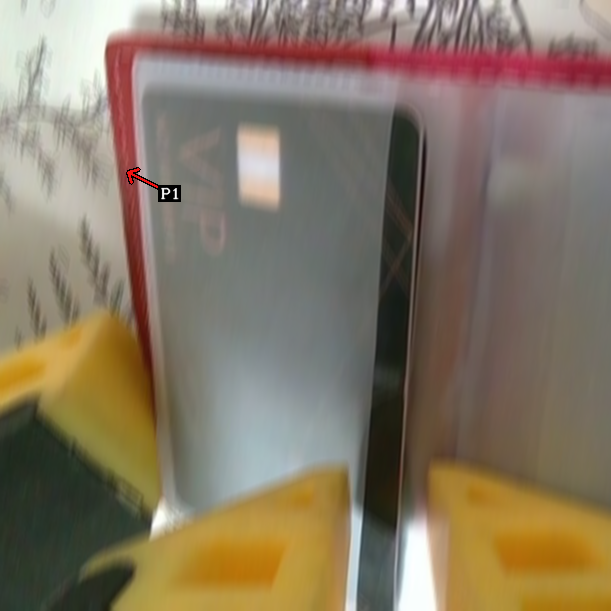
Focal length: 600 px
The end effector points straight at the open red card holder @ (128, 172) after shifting 2.0 inches left and 1.5 inches up.
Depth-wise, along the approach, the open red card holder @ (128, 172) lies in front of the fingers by 1.7 inches.
